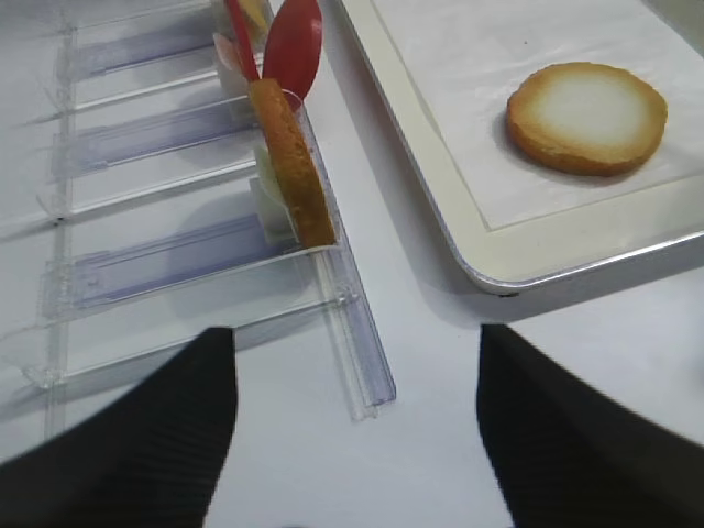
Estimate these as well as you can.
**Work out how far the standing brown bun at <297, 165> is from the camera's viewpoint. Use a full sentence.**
The photo places the standing brown bun at <297, 165> at a depth of 10.5 inches.

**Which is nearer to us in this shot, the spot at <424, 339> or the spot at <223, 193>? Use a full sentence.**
Of the spot at <424, 339> and the spot at <223, 193>, the lower depth value goes to the spot at <424, 339>.

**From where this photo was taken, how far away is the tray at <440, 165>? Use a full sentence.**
The tray at <440, 165> appears at a camera distance of 14.8 inches.

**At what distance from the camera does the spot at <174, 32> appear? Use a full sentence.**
Seen from the camera, the spot at <174, 32> lies at a depth of 19.9 inches.

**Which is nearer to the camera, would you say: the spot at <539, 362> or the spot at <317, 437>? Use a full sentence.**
Weighing the spot at <539, 362> against the spot at <317, 437> for camera distance, the nearer is the spot at <539, 362>.

